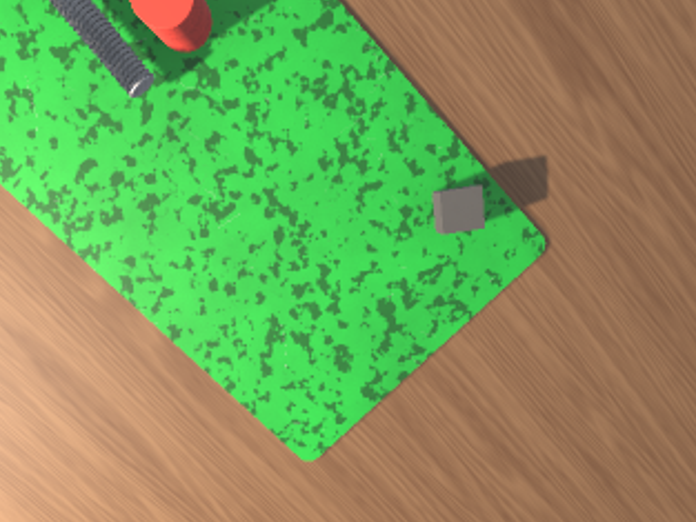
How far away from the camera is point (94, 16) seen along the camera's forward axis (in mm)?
379

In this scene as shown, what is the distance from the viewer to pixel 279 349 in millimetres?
432

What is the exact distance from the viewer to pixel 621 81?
0.431m

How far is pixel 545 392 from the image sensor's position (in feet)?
1.474

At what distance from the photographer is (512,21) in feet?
1.388

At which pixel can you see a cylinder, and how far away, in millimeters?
[170,3], 351 millimeters

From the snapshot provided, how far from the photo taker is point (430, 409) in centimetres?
44.6

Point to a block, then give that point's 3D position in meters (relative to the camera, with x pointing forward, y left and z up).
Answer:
(459, 209), at (0.403, -0.068, 0.027)

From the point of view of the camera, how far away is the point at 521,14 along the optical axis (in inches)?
16.65

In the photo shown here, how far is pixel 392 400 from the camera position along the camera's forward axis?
44.3 cm
